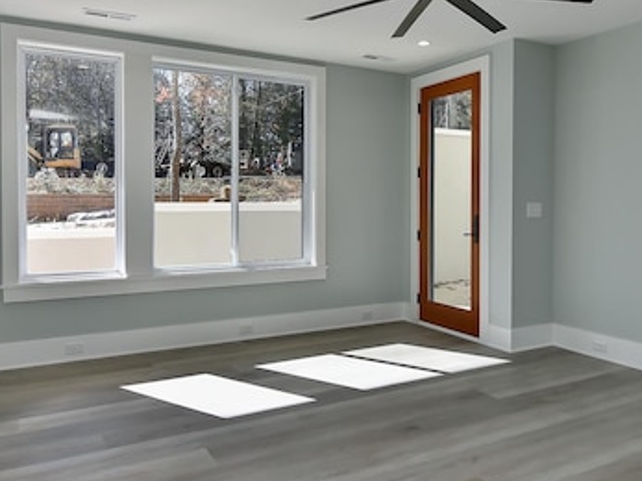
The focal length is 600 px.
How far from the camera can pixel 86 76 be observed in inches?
197

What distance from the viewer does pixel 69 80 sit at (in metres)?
4.96

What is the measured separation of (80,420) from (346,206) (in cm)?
331

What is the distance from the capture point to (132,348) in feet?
16.9

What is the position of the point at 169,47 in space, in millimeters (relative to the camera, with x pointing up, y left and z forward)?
(1661, 1291, 5144)

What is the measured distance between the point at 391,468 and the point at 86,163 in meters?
3.54

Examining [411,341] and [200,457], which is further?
[411,341]

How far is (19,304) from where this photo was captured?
476 centimetres

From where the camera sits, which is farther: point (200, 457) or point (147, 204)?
point (147, 204)

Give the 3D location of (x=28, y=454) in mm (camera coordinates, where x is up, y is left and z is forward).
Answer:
(-1088, 1486, 3195)

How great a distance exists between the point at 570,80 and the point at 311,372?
3325mm

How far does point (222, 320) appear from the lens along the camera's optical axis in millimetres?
5528

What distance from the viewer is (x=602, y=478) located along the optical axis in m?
2.78

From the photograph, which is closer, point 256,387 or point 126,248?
point 256,387

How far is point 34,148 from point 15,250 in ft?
2.68

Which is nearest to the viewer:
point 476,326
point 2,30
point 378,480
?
point 378,480

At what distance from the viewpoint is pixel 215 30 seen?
4866mm

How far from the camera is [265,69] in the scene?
560 centimetres

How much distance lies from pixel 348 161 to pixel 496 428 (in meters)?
3.35

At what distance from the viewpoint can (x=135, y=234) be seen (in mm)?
5137

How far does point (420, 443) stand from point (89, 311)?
3.03 metres

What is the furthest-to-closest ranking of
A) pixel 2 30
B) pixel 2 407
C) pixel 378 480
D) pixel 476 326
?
pixel 476 326 → pixel 2 30 → pixel 2 407 → pixel 378 480

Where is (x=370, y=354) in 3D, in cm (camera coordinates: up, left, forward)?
(-96, -43, 508)
